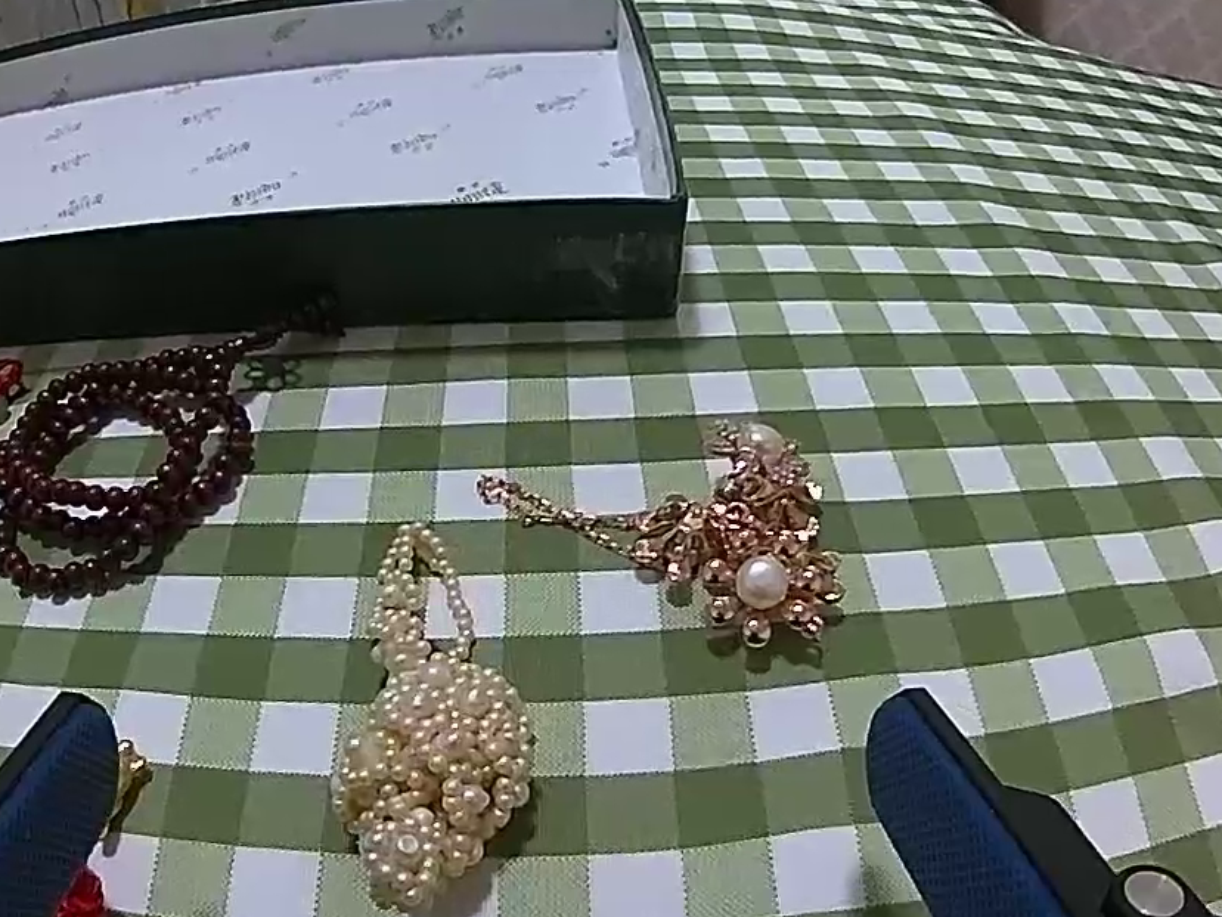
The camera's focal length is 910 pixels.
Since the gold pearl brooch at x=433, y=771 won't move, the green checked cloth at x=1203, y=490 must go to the left in the image to meet it.
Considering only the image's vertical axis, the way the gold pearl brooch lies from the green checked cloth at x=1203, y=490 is down.
